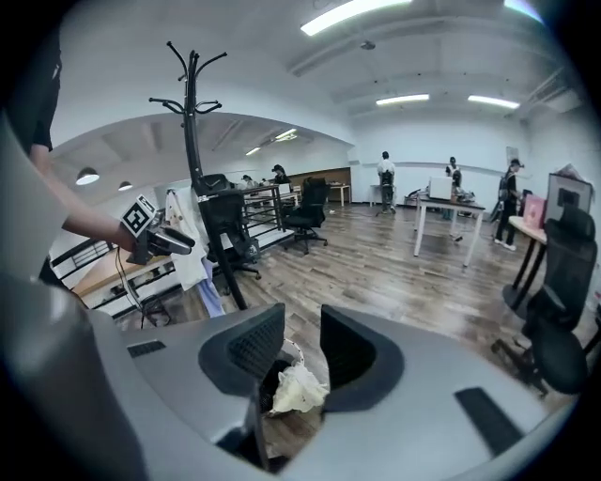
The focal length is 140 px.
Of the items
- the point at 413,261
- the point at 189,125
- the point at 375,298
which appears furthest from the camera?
the point at 413,261

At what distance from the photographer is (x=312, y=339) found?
84.9 centimetres

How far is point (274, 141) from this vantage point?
189.98 inches

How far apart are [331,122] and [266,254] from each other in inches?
141.98

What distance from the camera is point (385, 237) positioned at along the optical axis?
2.200 metres

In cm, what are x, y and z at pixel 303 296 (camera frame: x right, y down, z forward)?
(1.4, 53.8, 125.5)

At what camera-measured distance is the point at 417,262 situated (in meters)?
1.430

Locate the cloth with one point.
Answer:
(298,389)

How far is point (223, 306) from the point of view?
1.186 metres

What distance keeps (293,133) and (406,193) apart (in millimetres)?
4331

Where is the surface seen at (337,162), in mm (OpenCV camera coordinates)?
(1316, -2850, 4836)

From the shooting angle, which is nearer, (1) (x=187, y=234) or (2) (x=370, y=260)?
(1) (x=187, y=234)

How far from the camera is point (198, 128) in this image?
337.4cm

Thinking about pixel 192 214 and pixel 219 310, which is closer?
pixel 192 214

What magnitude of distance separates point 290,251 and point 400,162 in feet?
13.828

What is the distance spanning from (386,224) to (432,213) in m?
2.023

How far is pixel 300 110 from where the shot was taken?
90.30 inches

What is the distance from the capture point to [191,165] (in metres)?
0.451
